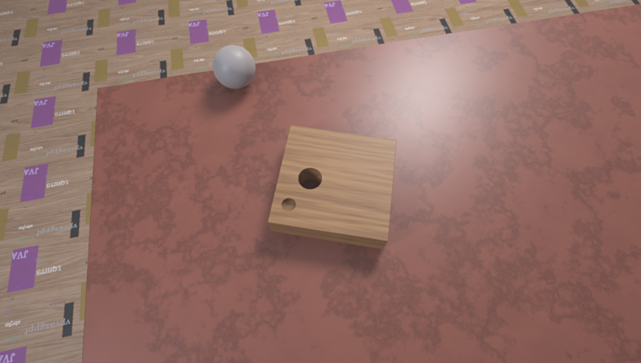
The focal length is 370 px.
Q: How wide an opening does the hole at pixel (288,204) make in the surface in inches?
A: 0.6
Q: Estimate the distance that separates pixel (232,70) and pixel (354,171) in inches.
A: 8.2
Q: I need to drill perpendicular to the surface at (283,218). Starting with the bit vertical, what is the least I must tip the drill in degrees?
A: 0
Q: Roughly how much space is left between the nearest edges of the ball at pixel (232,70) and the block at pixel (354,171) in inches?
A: 3.8
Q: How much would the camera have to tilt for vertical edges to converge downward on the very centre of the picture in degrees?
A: 25
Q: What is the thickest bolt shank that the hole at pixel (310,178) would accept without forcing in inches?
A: 1.1
